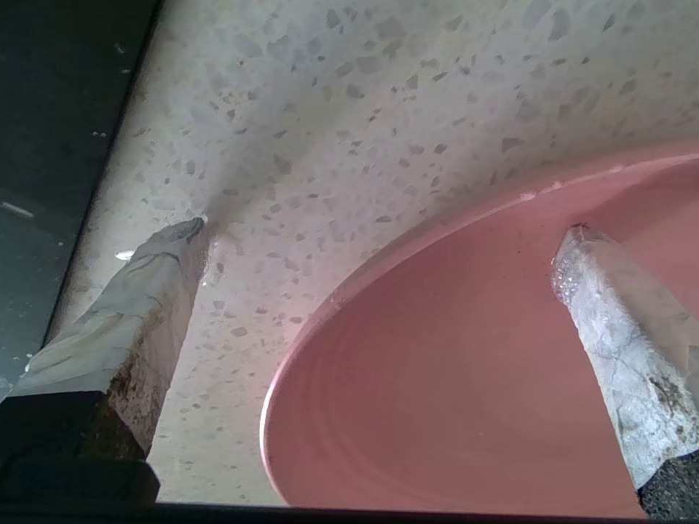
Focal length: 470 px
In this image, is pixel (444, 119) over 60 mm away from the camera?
yes
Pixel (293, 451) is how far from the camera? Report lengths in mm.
167 mm
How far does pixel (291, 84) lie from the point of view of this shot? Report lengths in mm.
111 mm
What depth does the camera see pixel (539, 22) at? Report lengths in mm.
106 mm
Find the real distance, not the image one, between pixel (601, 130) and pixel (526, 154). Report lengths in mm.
18 mm
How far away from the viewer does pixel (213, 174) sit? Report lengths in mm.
122 mm
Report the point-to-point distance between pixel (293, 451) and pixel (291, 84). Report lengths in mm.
123 mm
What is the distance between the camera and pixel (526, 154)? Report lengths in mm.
121 mm
